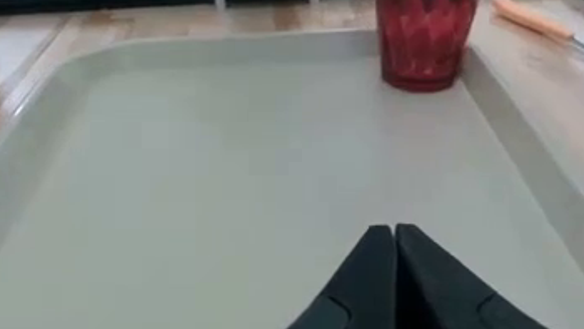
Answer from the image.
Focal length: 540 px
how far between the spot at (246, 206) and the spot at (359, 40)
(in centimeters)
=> 22.2
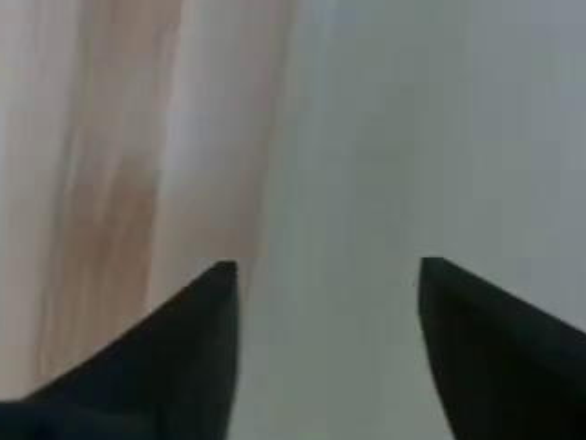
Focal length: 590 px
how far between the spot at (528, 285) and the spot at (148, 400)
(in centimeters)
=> 12.7
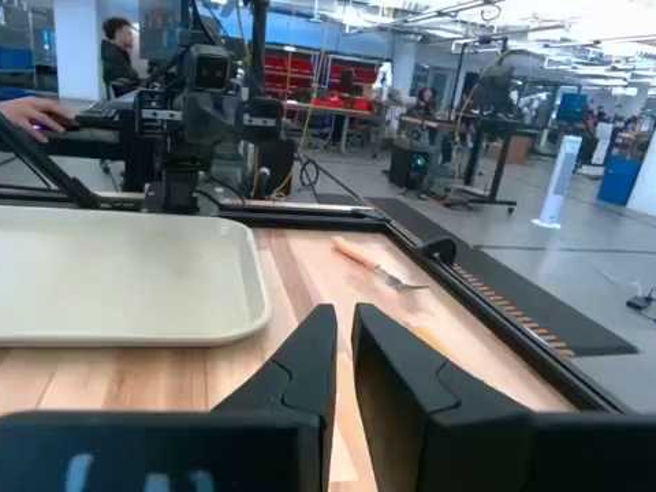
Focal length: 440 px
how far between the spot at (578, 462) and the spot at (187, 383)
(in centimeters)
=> 37.2
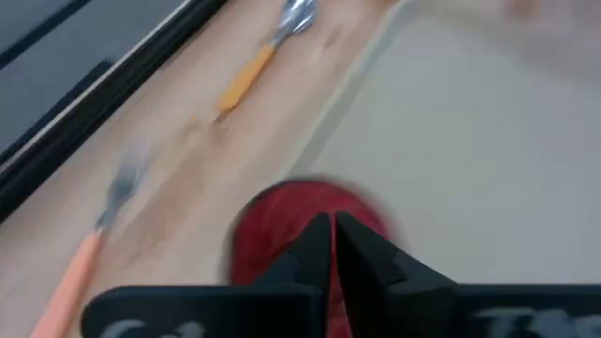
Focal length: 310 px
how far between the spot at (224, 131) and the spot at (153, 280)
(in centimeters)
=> 15.1
